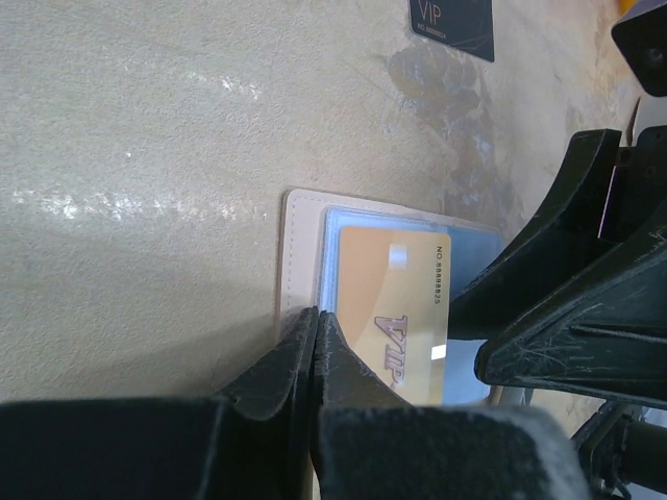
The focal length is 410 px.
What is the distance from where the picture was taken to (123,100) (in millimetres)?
110

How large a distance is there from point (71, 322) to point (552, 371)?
0.497ft

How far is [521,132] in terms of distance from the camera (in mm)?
279

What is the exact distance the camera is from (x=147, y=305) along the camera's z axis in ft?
0.38

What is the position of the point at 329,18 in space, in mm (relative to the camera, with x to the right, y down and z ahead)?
(-4, -93, 160)

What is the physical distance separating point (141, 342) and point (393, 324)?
0.09 metres

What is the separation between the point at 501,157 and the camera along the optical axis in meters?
0.26

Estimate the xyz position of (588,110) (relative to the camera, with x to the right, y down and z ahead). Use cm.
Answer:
(23.3, -13.4, 37.8)

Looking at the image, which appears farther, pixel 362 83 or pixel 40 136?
pixel 362 83

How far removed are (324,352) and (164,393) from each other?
53mm

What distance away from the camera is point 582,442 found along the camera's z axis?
0.38 m

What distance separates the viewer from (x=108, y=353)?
0.355 ft

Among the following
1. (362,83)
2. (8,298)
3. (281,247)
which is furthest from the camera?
(362,83)

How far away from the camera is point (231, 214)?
0.13 m

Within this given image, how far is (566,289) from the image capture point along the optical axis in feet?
0.46

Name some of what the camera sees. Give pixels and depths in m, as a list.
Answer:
- gold credit card [392,313]: 0.165 m

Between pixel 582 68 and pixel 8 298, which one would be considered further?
pixel 582 68

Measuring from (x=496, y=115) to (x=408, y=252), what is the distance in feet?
0.46
